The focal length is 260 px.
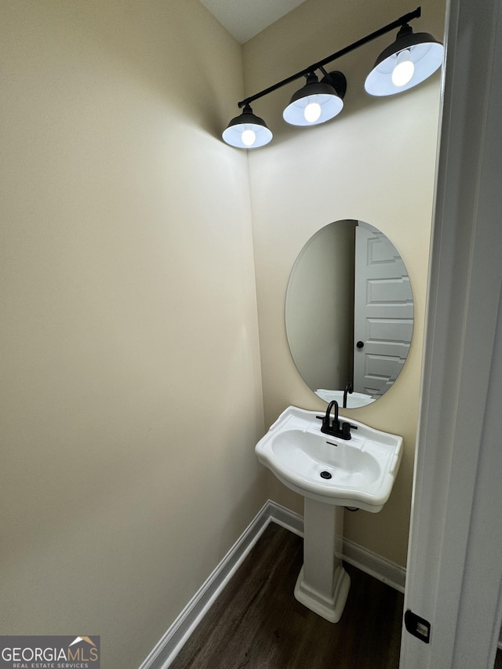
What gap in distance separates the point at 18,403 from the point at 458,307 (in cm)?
100

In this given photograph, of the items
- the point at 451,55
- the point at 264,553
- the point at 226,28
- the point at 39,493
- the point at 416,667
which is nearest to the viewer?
the point at 451,55

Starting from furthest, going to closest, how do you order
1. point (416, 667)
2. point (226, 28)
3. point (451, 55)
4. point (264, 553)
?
point (264, 553), point (226, 28), point (416, 667), point (451, 55)

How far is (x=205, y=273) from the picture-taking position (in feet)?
3.99

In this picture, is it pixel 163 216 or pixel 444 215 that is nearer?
pixel 444 215

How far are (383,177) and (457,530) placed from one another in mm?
1209

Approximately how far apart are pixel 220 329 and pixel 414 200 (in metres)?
0.99

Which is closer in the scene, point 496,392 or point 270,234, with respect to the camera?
point 496,392

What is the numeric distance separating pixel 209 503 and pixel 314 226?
1.48m

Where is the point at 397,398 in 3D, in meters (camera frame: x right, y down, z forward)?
(0.68, 0.30, 1.23)

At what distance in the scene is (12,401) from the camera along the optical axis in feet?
2.31

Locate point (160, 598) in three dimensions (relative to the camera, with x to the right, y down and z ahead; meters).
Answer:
(-0.38, 1.11, 1.11)

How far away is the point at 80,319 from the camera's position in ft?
2.69

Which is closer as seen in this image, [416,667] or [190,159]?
[416,667]

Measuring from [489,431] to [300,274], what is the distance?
1.15 metres

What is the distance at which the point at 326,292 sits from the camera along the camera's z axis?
4.50ft

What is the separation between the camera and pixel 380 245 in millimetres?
1160

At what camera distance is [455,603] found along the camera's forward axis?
406 millimetres

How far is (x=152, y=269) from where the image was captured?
3.27 ft

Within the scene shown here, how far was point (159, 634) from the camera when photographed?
1.12 meters

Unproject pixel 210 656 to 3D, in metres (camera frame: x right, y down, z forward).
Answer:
(-0.18, 1.42, 1.16)

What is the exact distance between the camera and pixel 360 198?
3.83 feet

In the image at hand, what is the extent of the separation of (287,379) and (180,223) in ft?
3.30
